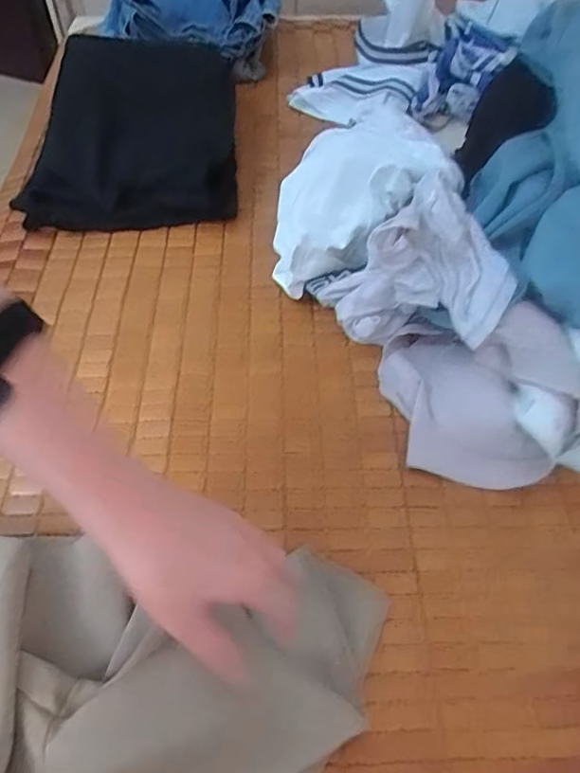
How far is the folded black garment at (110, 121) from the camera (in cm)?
76.2
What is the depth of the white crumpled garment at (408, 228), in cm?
60.5
